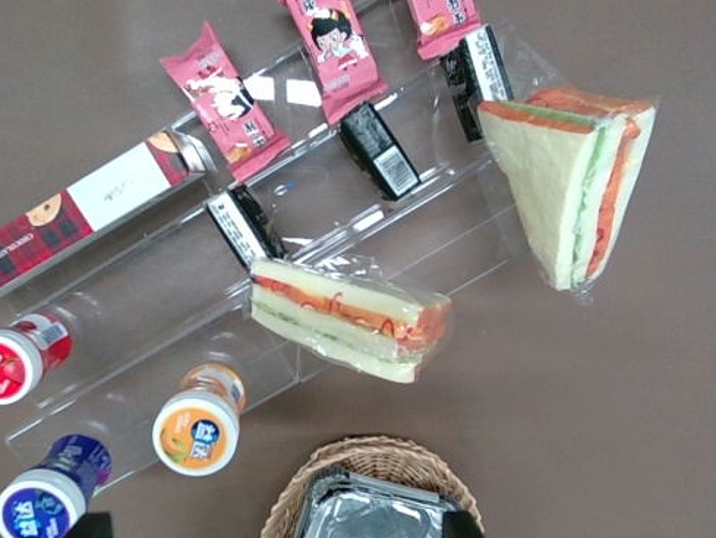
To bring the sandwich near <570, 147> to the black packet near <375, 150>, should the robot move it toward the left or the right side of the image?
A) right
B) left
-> B) left
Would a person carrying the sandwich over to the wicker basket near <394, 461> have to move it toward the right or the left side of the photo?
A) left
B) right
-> A) left
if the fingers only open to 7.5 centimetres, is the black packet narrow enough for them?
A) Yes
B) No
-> A) Yes
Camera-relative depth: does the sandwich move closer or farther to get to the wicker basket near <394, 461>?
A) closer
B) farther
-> B) farther
